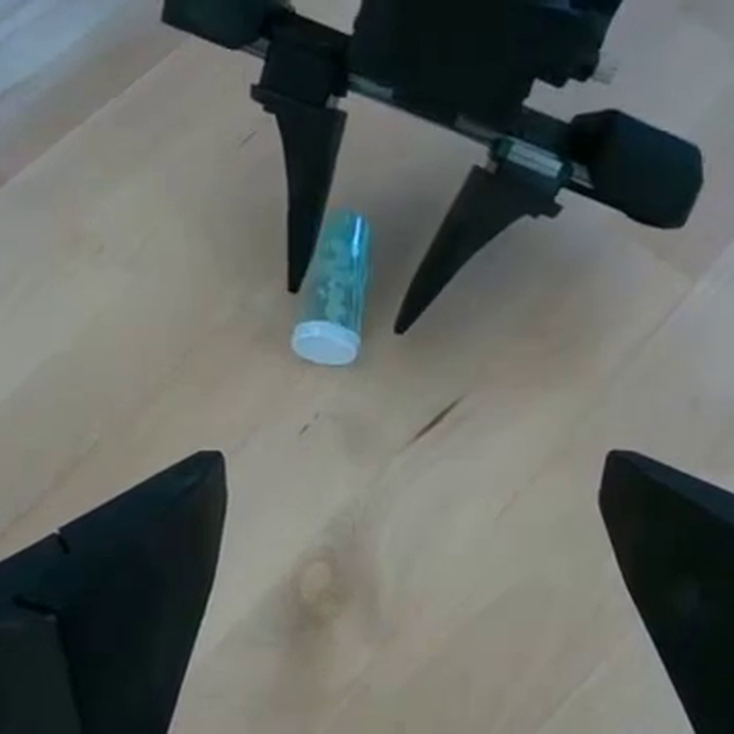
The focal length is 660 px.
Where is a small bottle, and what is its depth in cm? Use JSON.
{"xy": [329, 329], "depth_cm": 26.2}
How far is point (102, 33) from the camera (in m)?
0.362
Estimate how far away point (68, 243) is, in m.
0.313
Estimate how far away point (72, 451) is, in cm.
27.5
